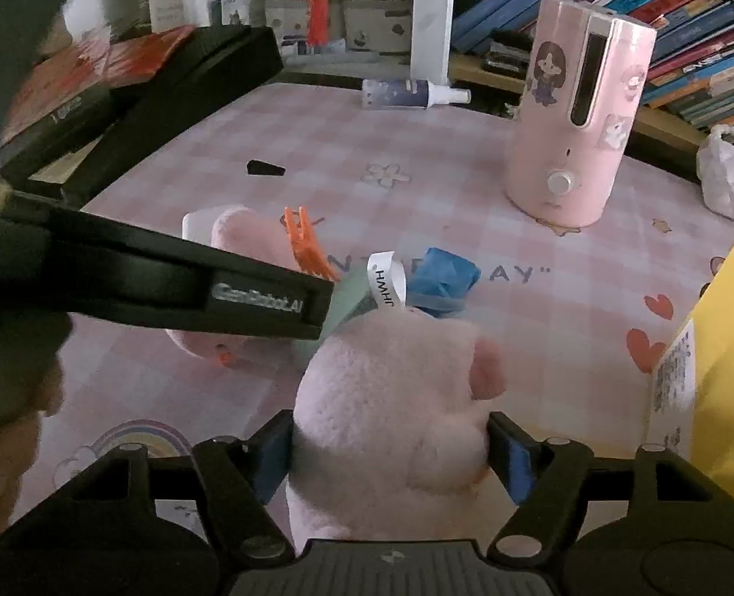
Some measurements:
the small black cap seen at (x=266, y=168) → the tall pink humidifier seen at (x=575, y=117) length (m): 0.244
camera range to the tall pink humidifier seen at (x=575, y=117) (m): 0.240
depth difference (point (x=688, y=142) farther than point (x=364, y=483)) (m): 0.278
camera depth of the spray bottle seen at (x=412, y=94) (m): 0.434
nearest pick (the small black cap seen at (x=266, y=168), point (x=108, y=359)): point (x=108, y=359)
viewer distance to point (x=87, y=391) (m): 0.206
